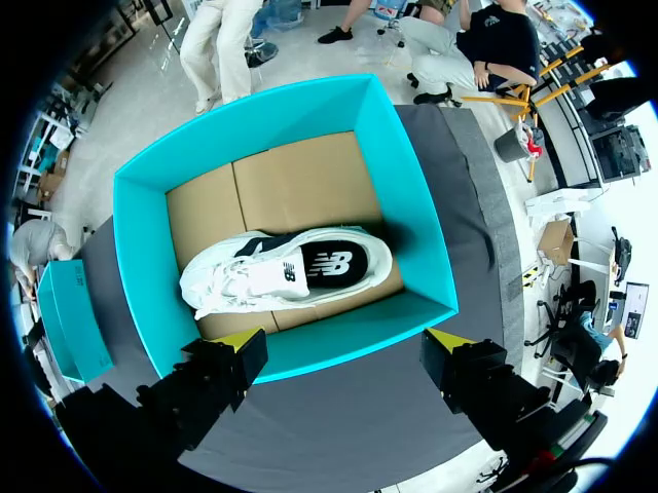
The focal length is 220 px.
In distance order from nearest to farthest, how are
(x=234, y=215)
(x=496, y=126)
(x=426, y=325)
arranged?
(x=426, y=325) < (x=234, y=215) < (x=496, y=126)

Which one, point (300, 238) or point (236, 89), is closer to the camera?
point (300, 238)

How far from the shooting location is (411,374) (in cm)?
35.0

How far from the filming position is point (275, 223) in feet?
1.013

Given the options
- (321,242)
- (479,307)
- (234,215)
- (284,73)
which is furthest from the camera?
(284,73)

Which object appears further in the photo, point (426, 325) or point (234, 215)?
point (234, 215)

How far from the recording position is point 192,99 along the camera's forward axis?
942 millimetres

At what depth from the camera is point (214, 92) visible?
88.7 centimetres

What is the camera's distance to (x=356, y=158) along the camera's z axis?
12.82 inches

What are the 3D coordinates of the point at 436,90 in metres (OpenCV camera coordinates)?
(0.542, -0.963, 0.931)

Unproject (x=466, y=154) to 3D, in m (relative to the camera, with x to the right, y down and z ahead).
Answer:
(0.251, -0.204, 0.364)

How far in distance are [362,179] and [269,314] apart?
10.06 inches

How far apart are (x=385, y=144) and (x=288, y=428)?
0.523 m

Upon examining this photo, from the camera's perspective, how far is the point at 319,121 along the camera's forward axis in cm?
27.0

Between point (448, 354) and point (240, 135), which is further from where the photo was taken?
point (240, 135)

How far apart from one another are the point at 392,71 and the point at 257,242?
1658 mm

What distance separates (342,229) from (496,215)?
35.9 cm

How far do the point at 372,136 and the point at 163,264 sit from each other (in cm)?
36.4

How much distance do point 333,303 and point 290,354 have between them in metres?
0.115

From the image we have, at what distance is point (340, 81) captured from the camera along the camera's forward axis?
0.625 ft

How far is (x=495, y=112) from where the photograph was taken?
49.69 inches

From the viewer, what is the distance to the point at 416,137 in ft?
1.139

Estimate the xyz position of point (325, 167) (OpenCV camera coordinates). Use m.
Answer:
(-0.031, -0.132, 0.318)
